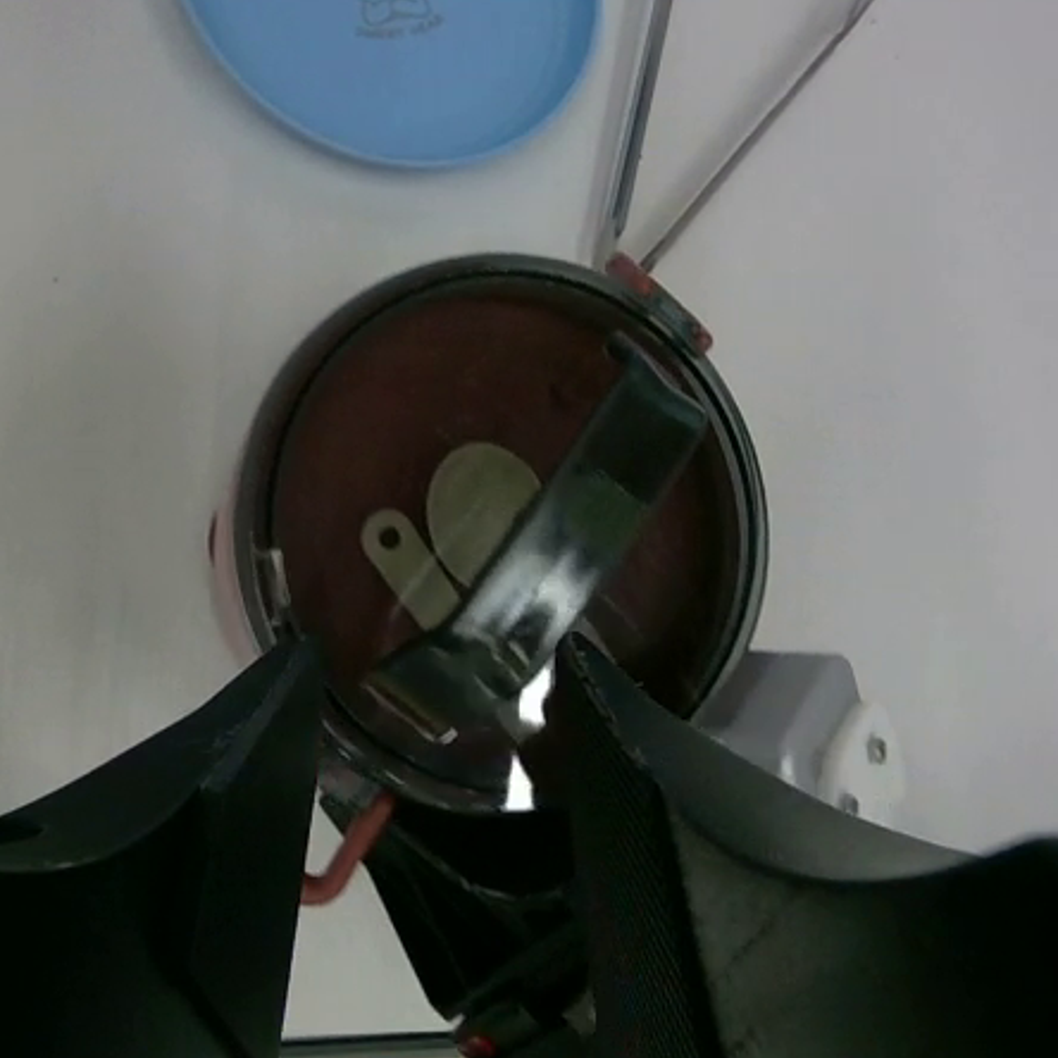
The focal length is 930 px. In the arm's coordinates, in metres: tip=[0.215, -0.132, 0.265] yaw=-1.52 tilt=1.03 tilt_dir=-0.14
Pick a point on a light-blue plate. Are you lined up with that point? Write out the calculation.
Light-blue plate: pixel (406, 65)
Spot straight below the gripper: (335, 658)
Error right in the image: about 0.059 m
Error up in the image: about 0.271 m
Image right, in the arm's axes = (cos(yaw), sin(yaw)) = (cos(-1.52), sin(-1.52)) = (0.051, -0.999)
Image up, in the arm's axes = (-sin(yaw), cos(yaw)) = (0.999, 0.051)
Move = error right * image right + error up * image up = 0.059 * (0.051, -0.999) + 0.271 * (0.999, 0.051) = (0.274, -0.045) m
Goal = tip + move = (0.215, -0.132) + (0.274, -0.045) = (0.489, -0.177) m
Length of the move = sqrt(0.274^2 + (-0.045)^2) = 0.278 m
Lined up (within 0.02 m)? 0.278 >= 0.02, so no
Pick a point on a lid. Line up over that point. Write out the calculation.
Lid: pixel (432, 418)
Spot straight below the gripper: (335, 658)
Error right in the image: about 0.023 m
Error up in the image: about 0.060 m
Image right, in the arm's axes = (cos(yaw), sin(yaw)) = (cos(-1.52), sin(-1.52)) = (0.051, -0.999)
Image up, in the arm's axes = (-sin(yaw), cos(yaw)) = (0.999, 0.051)
Move = error right * image right + error up * image up = 0.023 * (0.051, -0.999) + 0.060 * (0.999, 0.051) = (0.061, -0.020) m
Goal = tip + move = (0.215, -0.132) + (0.061, -0.020) = (0.276, -0.152) m
Length of the move = sqrt(0.061^2 + (-0.020)^2) = 0.064 m
Lined up before the move (within 0.02 m)? 0.064 >= 0.02, so no
